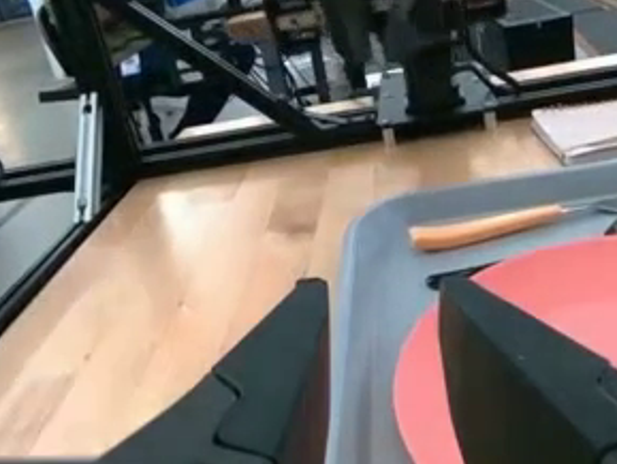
Can you tell how far point x=173, y=212 is from the camera? Tell me briefly.
Looks like 0.70 m.
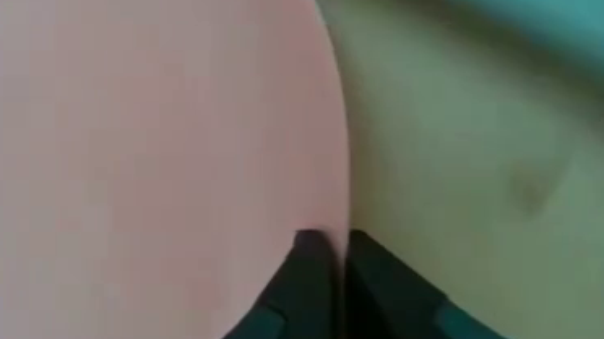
Can you tell how far point x=181, y=127 is from the camera? Tell me briefly.
Looks like 0.13 m.
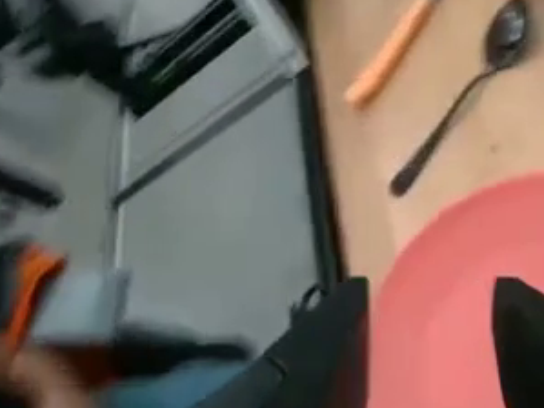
Can you tell how far point x=57, y=50 is from the camera? Tell me briefly.
Looks like 0.71 m.
